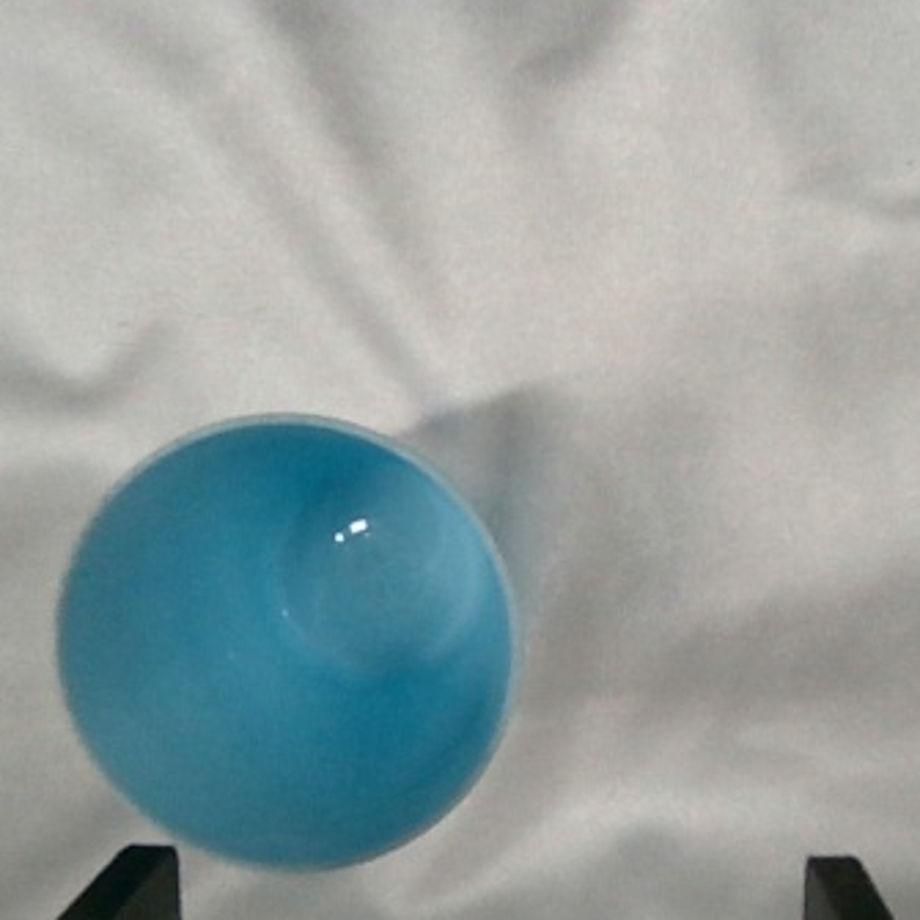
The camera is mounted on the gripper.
**Question:** To line the hand up with the blue cup, how far left or right, and how far up or down? Tell me briefly.
**Answer:** Move the gripper 2.1 inches to the left and 1.1 inches up.

**Question:** In the direction the gripper is pointing, how far off is the blue cup? Tell me briefly.
**Answer:** Around 3.6 inches forward.

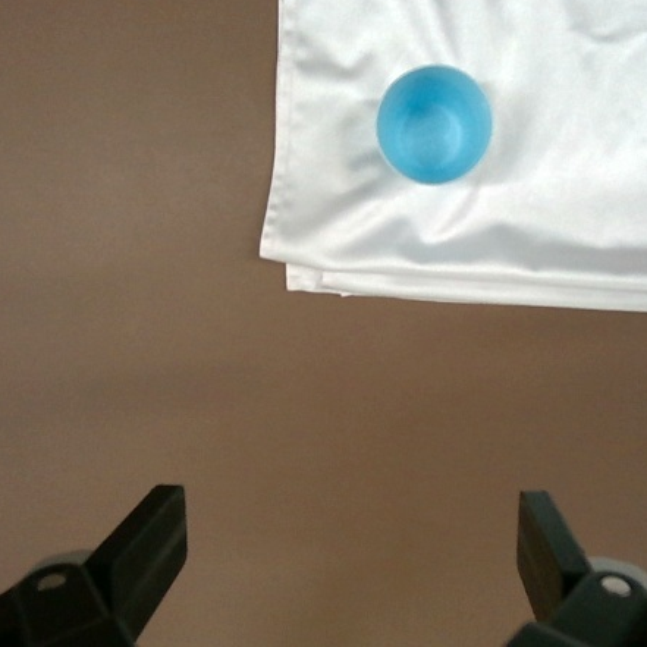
**Question:** To line the hand up with the blue cup, how far left or right, and how far up or down? Tell me briefly.
**Answer:** Move the gripper 1.6 inches to the right and 6.6 inches up.

**Question:** In the direction the gripper is pointing, how far off is the blue cup? Tell me briefly.
**Answer:** Around 9.2 inches forward.

